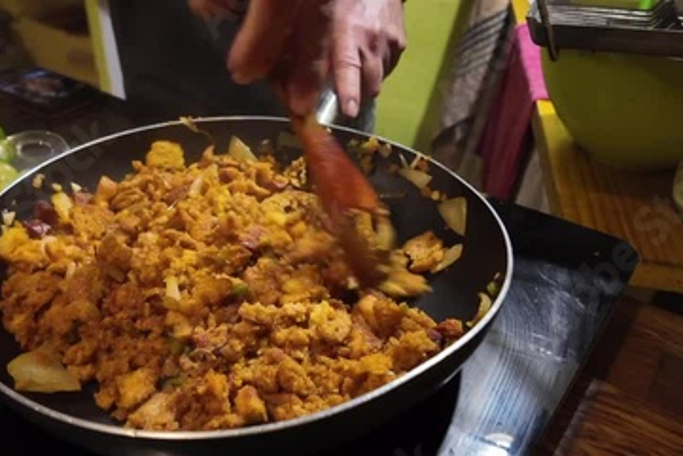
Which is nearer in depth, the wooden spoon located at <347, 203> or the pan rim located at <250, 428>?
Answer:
the pan rim
